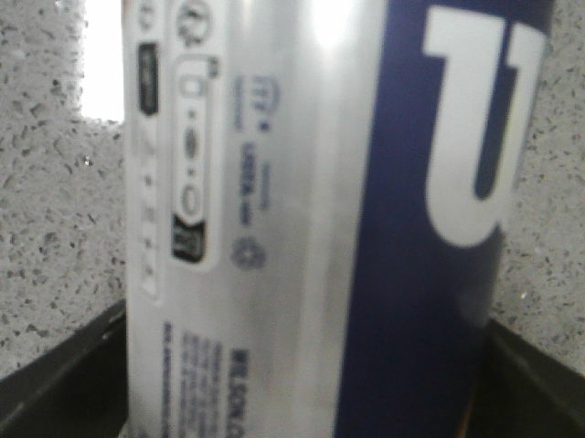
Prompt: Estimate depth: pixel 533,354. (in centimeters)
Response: 8.6 cm

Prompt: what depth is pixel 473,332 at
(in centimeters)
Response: 7.5 cm

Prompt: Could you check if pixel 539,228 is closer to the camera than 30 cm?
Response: yep

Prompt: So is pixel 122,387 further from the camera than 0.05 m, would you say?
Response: yep

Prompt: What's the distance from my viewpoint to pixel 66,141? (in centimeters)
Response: 11.9 cm

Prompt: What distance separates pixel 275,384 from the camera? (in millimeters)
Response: 66 mm

